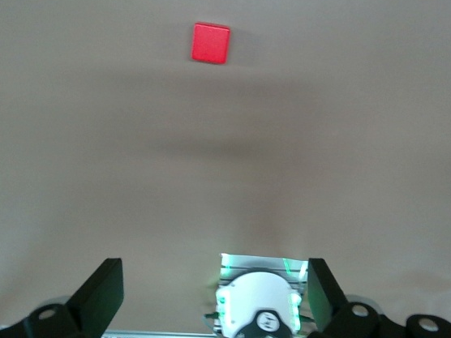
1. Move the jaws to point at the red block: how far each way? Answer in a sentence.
Jog 25 mm to the left and 186 mm up.
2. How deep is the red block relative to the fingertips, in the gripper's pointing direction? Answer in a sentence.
I'd say 288 mm.
